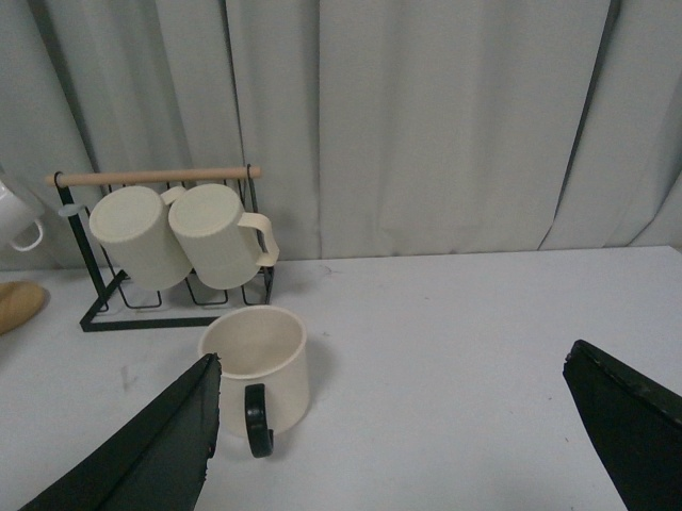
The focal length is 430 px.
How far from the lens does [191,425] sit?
8.3cm

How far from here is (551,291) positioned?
0.57m

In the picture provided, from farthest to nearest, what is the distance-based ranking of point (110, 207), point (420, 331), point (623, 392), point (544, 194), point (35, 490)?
point (544, 194) > point (420, 331) > point (110, 207) > point (35, 490) > point (623, 392)

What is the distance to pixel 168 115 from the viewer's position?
50.5 centimetres

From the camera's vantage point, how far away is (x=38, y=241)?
52.3 centimetres

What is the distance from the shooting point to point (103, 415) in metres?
0.40

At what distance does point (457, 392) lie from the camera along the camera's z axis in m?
0.42

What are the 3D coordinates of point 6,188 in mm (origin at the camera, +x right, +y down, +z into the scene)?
(-385, -83, 484)

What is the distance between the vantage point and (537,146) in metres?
0.54

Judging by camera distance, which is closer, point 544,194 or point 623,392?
point 623,392

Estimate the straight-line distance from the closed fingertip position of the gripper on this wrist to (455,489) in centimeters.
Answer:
29.6

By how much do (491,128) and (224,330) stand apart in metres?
0.40

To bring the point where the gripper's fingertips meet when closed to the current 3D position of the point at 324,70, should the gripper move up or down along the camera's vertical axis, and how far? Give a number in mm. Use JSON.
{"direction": "up", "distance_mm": 235}

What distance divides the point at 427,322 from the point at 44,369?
437mm

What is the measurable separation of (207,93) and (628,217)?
0.61m

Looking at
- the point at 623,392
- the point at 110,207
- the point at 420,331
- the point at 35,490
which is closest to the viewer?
the point at 623,392

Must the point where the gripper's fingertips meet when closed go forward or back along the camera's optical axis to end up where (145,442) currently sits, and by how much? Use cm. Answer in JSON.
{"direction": "back", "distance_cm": 3.0}

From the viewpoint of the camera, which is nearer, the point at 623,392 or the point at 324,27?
the point at 623,392

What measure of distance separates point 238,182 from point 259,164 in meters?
0.05

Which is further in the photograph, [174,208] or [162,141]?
[162,141]

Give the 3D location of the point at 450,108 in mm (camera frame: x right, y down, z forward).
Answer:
(132, -185, 512)

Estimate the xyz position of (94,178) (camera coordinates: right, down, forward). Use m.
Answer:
(-0.282, -0.094, 0.481)

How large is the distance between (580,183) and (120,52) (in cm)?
59.1

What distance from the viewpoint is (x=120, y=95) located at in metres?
0.48

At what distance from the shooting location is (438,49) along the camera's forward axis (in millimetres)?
474

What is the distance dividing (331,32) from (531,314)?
403 mm

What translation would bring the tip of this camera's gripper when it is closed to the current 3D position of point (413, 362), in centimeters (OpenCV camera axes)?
(7.0, 8.8, 35.8)
